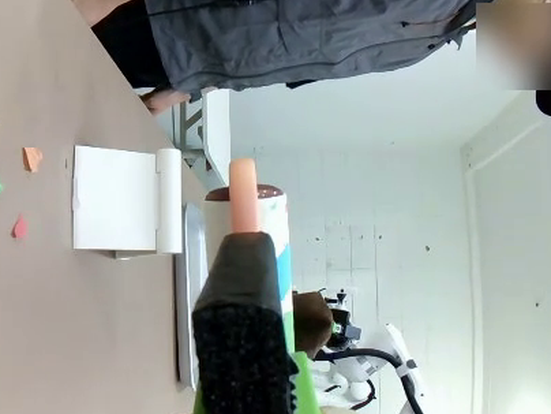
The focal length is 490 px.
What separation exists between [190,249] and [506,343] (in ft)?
10.05

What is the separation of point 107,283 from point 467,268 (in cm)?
392.8

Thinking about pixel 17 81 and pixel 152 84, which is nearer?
pixel 17 81

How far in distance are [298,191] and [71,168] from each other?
3.90 metres

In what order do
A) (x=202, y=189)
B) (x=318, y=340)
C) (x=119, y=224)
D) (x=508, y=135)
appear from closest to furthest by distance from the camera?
(x=119, y=224), (x=318, y=340), (x=202, y=189), (x=508, y=135)

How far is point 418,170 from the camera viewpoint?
13.826 ft

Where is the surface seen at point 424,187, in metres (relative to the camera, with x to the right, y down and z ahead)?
(1.304, -0.183, 4.177)

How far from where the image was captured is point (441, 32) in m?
0.81

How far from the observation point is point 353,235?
4.19 meters

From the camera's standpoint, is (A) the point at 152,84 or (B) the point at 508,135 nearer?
(A) the point at 152,84

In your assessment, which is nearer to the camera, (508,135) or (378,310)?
(508,135)

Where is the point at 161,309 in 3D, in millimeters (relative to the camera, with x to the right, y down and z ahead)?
(-184, 164, 768)

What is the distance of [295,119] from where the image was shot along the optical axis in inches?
152.03

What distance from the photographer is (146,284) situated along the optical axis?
69.4cm

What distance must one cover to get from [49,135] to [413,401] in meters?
1.13

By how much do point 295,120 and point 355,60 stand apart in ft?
10.06

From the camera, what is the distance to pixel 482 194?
3.81 metres

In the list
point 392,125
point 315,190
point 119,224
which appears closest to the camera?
point 119,224

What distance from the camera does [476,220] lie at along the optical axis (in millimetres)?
3923

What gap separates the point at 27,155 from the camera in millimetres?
358

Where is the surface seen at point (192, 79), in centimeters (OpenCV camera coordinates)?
(-14.2, -22.6, 84.4)

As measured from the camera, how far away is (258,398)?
97 mm

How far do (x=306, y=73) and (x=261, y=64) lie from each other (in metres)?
0.09
